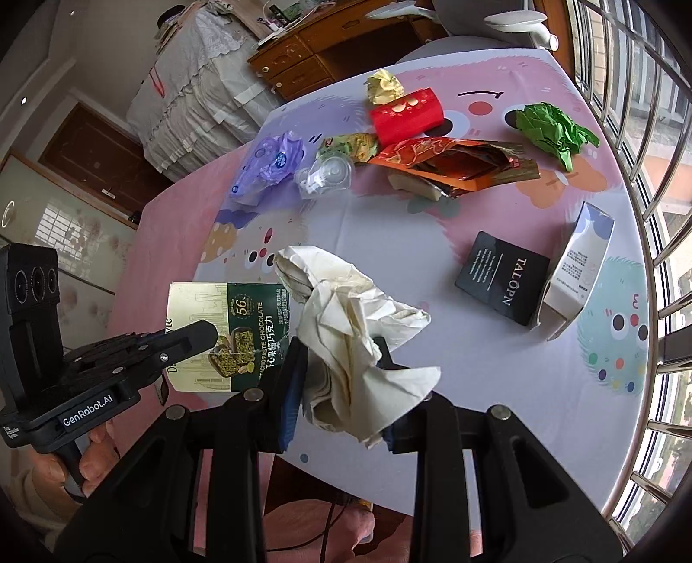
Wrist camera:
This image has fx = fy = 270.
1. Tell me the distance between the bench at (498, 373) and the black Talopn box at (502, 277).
8.3 cm
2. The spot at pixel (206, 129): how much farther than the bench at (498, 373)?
155.3 cm
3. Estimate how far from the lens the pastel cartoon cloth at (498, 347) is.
19.5 cm
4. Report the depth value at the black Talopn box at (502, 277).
20.4 cm
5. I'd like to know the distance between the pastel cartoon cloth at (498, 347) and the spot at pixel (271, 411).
20.1 cm
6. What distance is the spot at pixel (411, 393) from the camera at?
7.2 cm
